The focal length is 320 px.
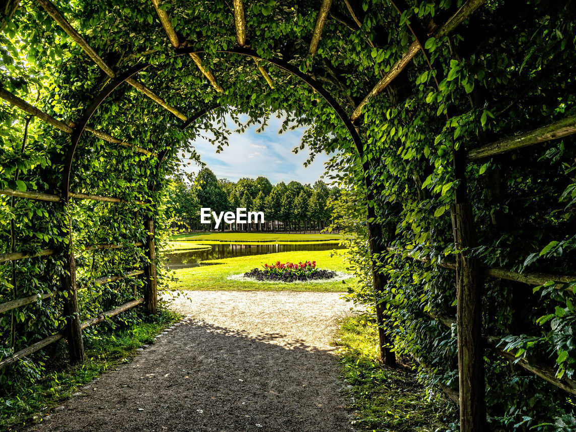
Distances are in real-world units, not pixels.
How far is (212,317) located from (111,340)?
2.49 metres

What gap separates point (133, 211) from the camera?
6859mm

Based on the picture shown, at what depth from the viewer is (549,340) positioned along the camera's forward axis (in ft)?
5.87

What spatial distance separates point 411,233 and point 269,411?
2.60 metres

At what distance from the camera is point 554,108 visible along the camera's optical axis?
6.72 feet

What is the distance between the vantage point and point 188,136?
306 inches

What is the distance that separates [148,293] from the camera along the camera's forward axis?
24.3 feet

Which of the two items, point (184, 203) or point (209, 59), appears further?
point (184, 203)

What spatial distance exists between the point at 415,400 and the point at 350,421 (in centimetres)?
84

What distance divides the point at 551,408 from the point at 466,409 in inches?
27.1

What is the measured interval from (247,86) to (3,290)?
15.6ft

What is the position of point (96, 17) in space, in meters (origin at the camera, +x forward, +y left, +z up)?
(3.79, 2.27, 2.35)

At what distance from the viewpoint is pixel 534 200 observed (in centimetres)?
221

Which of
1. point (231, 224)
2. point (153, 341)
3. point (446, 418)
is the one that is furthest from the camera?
point (231, 224)

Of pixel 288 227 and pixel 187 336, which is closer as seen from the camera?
pixel 187 336

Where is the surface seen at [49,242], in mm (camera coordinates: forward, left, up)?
(4564, 3408, -373)

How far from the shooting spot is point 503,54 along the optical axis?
214cm

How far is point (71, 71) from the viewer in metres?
4.71

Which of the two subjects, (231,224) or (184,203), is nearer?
(184,203)

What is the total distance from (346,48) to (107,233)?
522cm

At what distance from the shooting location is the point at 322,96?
16.1ft

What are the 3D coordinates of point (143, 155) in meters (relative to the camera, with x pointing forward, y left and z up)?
(6.73, 3.04, 1.28)

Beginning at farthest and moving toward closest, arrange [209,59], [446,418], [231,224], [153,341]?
[231,224] → [153,341] → [209,59] → [446,418]
